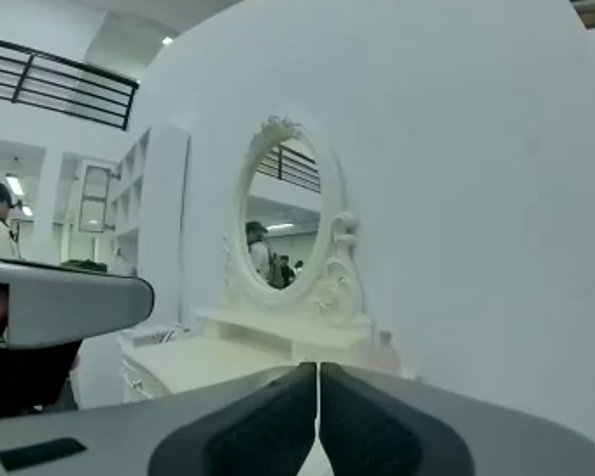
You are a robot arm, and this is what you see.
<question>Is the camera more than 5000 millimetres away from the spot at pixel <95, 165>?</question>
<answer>no</answer>
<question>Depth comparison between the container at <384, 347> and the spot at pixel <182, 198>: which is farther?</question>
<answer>the spot at pixel <182, 198></answer>
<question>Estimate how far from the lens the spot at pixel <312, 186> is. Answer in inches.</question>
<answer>35.5 inches</answer>
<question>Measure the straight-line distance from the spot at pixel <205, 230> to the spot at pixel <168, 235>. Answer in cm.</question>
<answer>31.3 centimetres</answer>
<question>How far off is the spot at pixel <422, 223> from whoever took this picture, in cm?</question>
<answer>62.7 centimetres</answer>
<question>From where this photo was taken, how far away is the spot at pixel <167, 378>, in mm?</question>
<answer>598 millimetres</answer>
